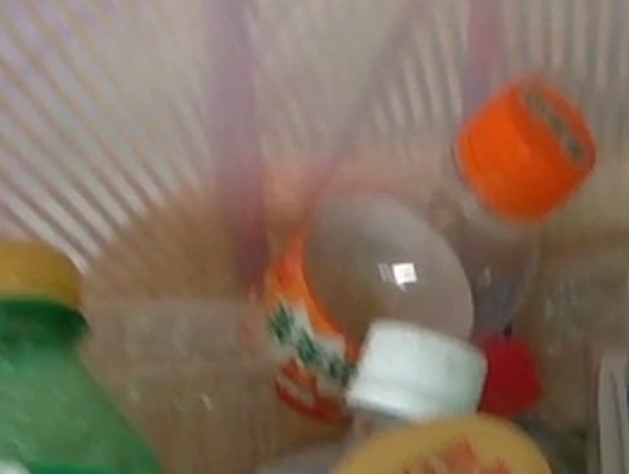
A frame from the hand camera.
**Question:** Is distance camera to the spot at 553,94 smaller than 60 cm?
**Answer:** yes

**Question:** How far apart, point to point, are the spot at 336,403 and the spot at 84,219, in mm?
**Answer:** 86 mm

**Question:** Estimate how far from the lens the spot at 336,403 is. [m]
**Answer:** 0.264 m

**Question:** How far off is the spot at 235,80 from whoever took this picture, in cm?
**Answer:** 25.1 cm

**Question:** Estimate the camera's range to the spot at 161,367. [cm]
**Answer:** 23.2 cm

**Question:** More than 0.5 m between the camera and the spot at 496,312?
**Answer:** no

